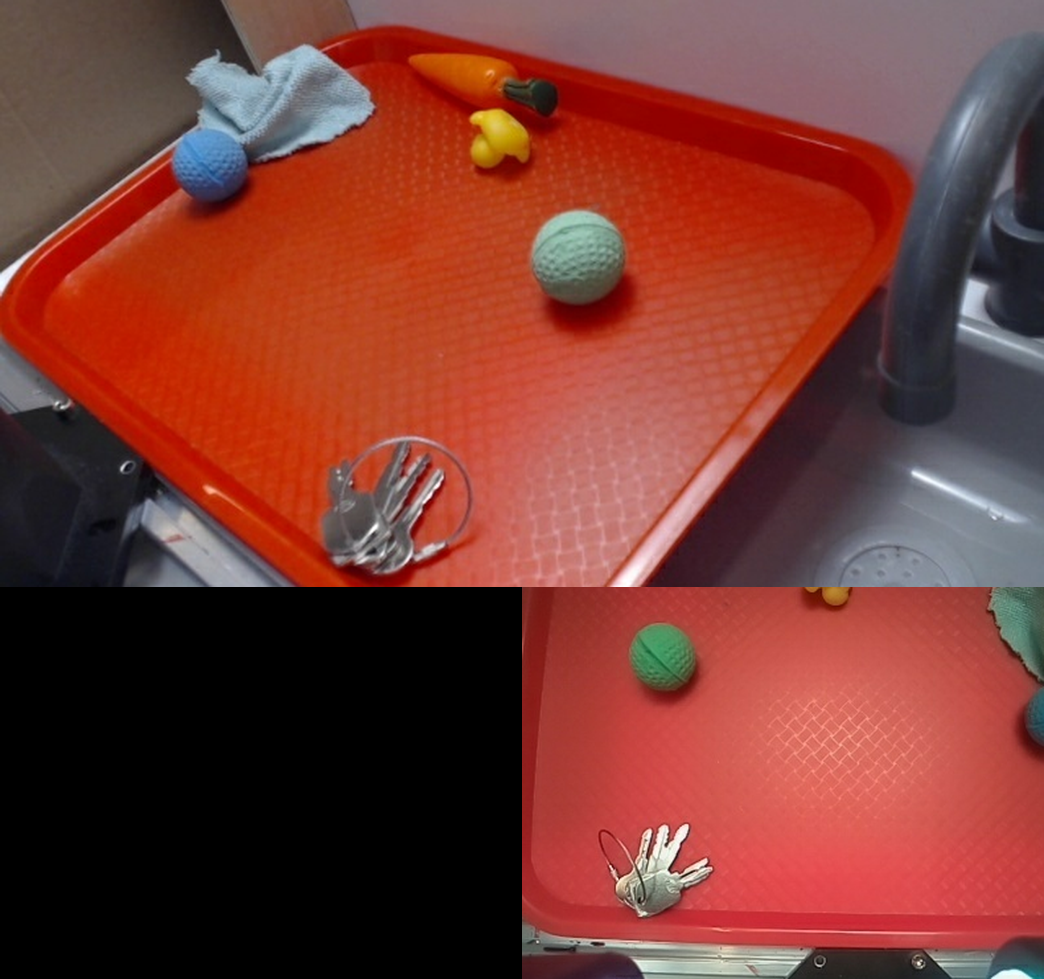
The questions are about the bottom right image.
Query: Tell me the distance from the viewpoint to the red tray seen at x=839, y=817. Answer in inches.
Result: 11.1 inches
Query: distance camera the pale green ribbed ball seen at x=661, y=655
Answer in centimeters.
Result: 25.8 centimeters
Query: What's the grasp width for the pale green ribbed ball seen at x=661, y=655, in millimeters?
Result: 39 millimeters
